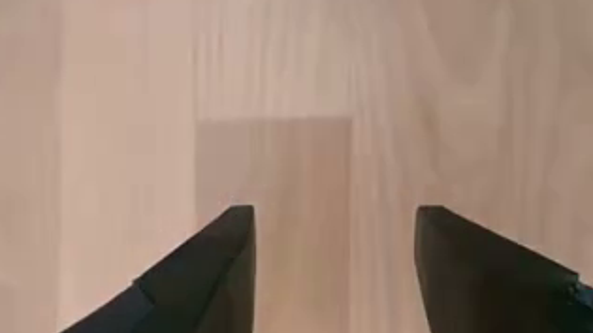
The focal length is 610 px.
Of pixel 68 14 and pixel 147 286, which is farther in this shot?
pixel 68 14

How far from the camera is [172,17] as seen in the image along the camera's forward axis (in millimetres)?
191

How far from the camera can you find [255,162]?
18.7cm

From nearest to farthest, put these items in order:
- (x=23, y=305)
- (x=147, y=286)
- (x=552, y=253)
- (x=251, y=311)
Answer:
(x=147, y=286)
(x=251, y=311)
(x=552, y=253)
(x=23, y=305)

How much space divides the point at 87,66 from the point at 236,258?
0.133 m

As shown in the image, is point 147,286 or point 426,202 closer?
point 147,286

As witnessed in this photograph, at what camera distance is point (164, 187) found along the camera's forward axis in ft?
0.628

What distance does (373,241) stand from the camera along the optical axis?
183 millimetres

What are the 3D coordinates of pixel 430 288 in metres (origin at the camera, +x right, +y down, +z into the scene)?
(0.022, 0.020, 0.103)

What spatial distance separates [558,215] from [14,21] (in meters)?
0.181

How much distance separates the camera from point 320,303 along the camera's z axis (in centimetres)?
18.5

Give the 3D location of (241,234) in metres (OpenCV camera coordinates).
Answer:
(-0.008, 0.010, 0.092)

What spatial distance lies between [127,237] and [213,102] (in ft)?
0.167

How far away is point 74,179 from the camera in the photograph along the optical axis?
0.641ft

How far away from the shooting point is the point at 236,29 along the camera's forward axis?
0.616 ft

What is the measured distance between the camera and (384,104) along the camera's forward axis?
182mm

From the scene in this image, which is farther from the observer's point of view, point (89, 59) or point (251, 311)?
point (89, 59)

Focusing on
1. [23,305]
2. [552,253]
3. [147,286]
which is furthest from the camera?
[23,305]

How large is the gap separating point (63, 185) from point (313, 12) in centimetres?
9.7

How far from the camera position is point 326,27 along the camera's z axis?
0.184 m

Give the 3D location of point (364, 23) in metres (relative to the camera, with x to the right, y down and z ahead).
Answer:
(0.020, -0.043, 0.183)

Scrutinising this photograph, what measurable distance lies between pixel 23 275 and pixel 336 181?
0.106m
